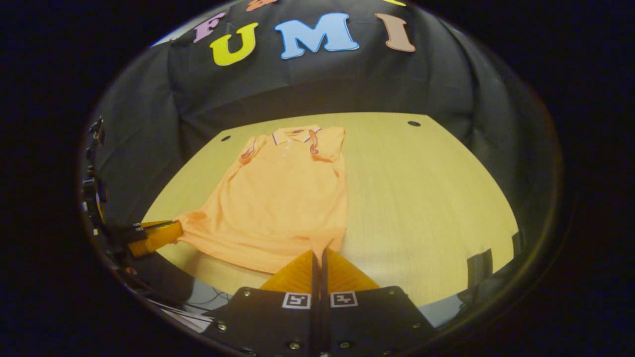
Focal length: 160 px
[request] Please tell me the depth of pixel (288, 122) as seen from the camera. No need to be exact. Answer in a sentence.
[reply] It's roughly 66cm from the lens.
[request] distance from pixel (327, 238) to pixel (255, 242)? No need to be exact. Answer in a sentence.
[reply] The distance is about 12cm.
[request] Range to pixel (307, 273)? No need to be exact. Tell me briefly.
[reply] 10cm or so.
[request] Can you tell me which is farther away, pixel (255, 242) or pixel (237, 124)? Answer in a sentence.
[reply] Pixel (237, 124) sits farther back.
